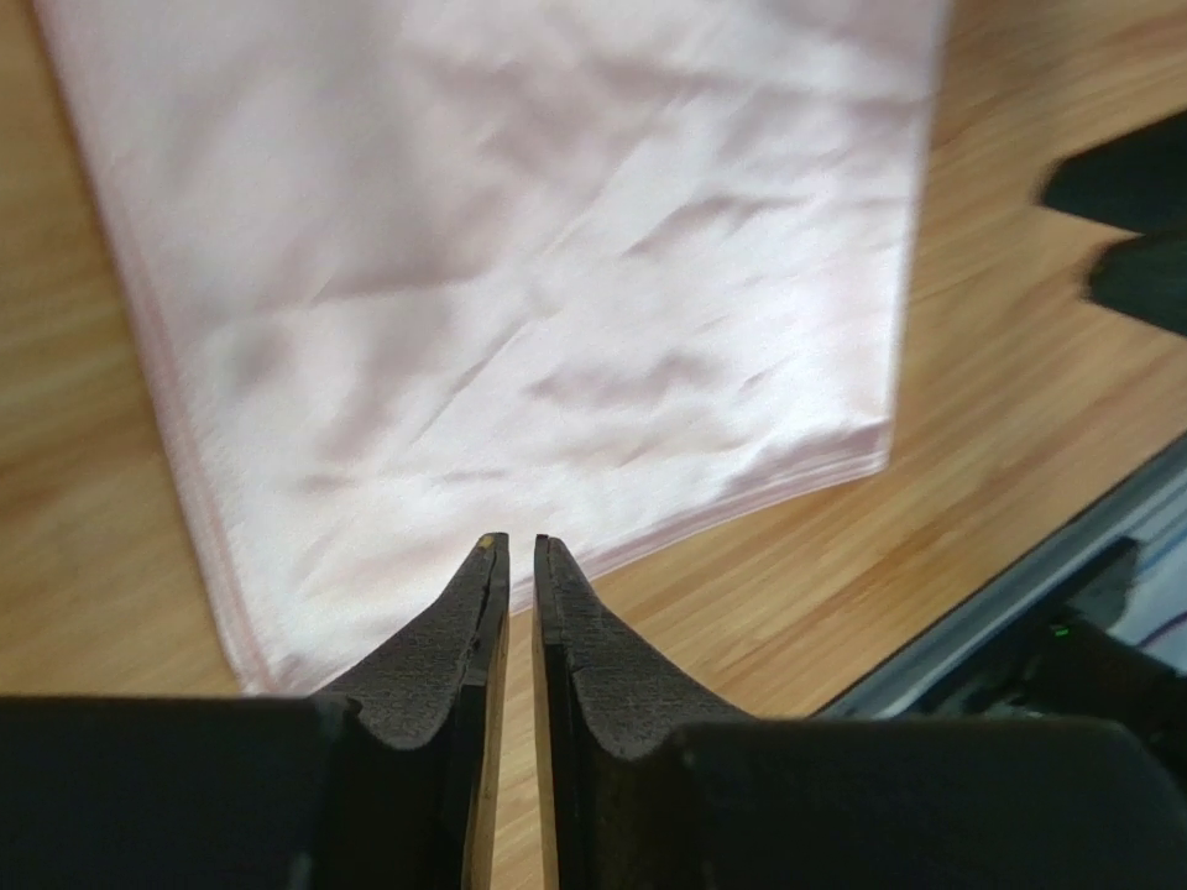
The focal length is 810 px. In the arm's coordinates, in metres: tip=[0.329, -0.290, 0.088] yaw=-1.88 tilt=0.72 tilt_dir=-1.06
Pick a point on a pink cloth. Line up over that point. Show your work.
Pink cloth: pixel (510, 226)
Going straight down, the gripper lands at: (376, 434)
Gap right in the picture ≈ 0.037 m
Gap up in the picture ≈ 0.051 m
Picture right, in the arm's axes = (cos(yaw), sin(yaw)) = (cos(-1.88), sin(-1.88)) = (-0.304, -0.953)
Picture up, in the arm's axes = (-sin(yaw), cos(yaw)) = (0.953, -0.304)
Move = gap right · picture right + gap up · picture up = 0.037 · (-0.304, -0.953) + 0.051 · (0.953, -0.304) = (0.037, -0.051) m
Goal = tip + move = (0.329, -0.290) + (0.037, -0.051) = (0.366, -0.341) m
Length of the move = √(0.037² + (-0.051)²) = 0.063 m
Lined up to begin with (within 0.02 m)? 0.063 ≥ 0.02, so no
